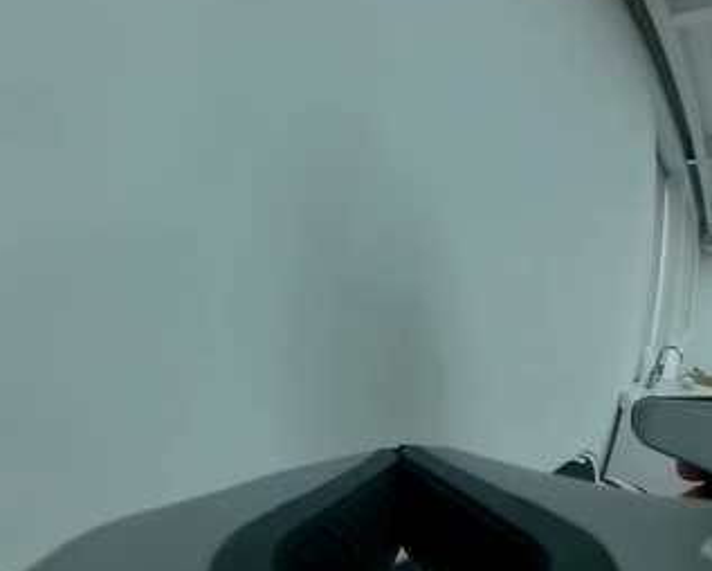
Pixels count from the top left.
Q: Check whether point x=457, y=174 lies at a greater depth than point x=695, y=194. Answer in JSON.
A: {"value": false}
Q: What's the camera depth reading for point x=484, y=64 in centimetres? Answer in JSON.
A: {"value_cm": 50}
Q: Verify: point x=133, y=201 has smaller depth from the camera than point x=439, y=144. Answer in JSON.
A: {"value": true}
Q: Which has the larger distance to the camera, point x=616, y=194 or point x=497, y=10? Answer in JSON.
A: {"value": "point x=616, y=194"}
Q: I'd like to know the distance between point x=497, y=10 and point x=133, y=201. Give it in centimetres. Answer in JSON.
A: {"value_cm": 70}
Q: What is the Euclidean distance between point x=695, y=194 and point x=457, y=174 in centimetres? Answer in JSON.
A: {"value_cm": 426}
